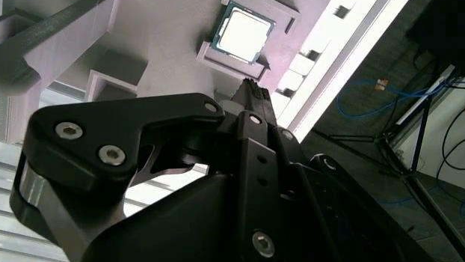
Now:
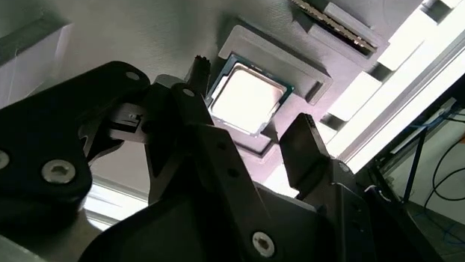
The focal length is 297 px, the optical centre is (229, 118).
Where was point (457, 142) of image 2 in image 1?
[462, 110]
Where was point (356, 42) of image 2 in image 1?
out of view
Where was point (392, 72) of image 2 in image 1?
[348, 10]
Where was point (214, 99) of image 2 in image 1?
[220, 35]
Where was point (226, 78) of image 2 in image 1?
[228, 19]
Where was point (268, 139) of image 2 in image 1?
[262, 66]
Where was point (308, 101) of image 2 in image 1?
[286, 33]
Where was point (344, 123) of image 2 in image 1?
[319, 54]
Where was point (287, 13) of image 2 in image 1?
out of view
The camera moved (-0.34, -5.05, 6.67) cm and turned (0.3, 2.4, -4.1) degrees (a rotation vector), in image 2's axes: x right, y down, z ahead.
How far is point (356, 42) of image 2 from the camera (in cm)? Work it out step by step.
In image 1: out of view, so can't triangulate
Depth ≈ 12.5 cm
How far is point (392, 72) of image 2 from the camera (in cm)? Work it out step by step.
In image 1: (348, 10)
Lens distortion: small
Without the rotation = (348, 10) rotated by (-0.3, -2.4, 4.1) degrees = (341, 22)
Shift in x = 341 - 392 = -51 px
Pixels from centre = 341 - 229 = 112 px
Depth = (focal length * move right - pixels from centre * move ahead) / shift = (297 * (-0.34) - 112 * 6.67) / (-51) = (-100.98 - 747.04) / (-51) = -848.02 / (-51) = 16.6 cm
